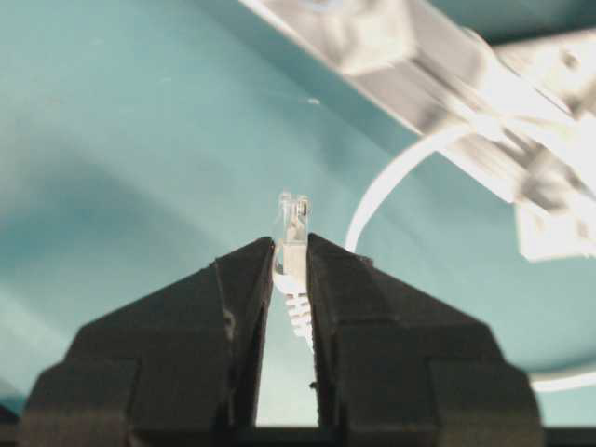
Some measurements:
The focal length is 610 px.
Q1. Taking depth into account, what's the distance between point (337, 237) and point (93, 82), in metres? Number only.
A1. 0.103

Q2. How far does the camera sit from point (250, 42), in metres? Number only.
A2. 0.205

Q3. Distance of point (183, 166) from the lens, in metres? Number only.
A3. 0.217

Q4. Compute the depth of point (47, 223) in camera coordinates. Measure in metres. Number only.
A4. 0.228

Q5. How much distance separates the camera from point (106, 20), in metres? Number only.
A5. 0.208

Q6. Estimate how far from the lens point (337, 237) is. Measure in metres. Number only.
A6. 0.219

